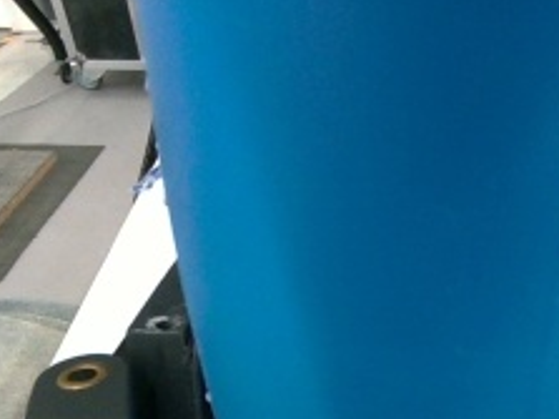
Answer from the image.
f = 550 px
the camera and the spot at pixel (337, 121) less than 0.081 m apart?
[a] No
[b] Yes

b

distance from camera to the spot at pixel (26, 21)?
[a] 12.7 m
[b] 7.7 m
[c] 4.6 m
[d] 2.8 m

d

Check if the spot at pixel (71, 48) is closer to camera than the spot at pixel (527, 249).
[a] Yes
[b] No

b

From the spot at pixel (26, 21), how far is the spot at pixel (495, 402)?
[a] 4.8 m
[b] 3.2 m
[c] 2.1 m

b

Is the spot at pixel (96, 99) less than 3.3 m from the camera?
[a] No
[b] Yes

b

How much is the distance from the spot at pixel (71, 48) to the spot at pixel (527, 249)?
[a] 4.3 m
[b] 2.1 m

b

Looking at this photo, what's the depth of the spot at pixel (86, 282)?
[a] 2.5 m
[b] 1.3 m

b

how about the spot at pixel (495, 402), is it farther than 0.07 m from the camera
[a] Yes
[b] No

b

